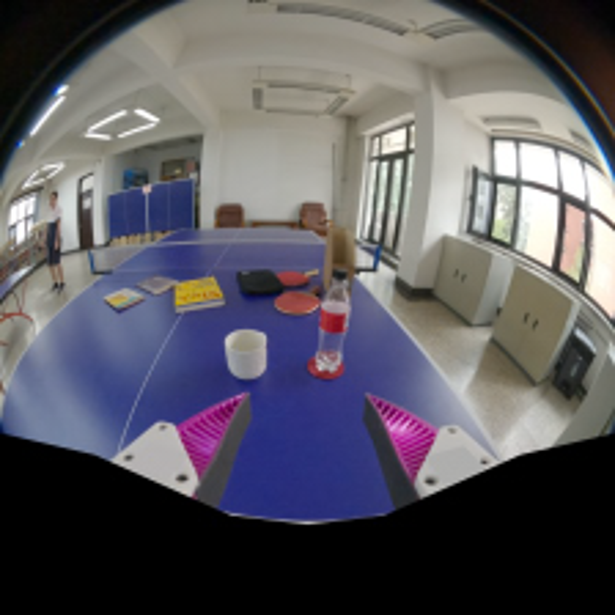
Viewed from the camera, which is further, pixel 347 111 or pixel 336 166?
pixel 336 166

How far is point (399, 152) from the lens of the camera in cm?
381.0

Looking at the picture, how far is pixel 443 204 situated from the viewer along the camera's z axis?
2622mm

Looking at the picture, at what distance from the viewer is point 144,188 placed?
4729 millimetres

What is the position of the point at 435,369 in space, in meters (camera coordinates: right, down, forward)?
(0.351, 0.173, 0.581)

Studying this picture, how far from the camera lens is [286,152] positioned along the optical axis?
5.293 meters

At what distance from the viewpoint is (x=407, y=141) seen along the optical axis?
3531 mm

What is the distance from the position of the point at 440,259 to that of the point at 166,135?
7099 millimetres

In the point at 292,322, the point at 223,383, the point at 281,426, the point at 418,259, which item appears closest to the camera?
the point at 281,426

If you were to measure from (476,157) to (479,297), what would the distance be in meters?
2.373

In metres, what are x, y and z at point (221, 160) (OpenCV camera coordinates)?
(-2.239, -3.767, 5.055)

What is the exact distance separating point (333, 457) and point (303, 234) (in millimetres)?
2129

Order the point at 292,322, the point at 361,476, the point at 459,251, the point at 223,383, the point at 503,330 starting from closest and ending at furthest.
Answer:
the point at 361,476 < the point at 223,383 < the point at 292,322 < the point at 503,330 < the point at 459,251

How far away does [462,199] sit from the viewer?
108.21 inches

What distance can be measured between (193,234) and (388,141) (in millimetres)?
4895

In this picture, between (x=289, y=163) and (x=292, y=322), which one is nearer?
(x=292, y=322)

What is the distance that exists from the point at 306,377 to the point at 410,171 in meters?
4.611

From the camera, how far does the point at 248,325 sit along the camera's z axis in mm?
731

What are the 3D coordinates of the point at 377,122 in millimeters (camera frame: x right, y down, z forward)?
(1547, -4099, 3960)

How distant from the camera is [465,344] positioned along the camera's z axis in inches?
81.00

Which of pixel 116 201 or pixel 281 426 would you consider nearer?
pixel 281 426

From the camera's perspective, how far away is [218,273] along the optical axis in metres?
1.146

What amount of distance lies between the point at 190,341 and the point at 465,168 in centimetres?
396.1
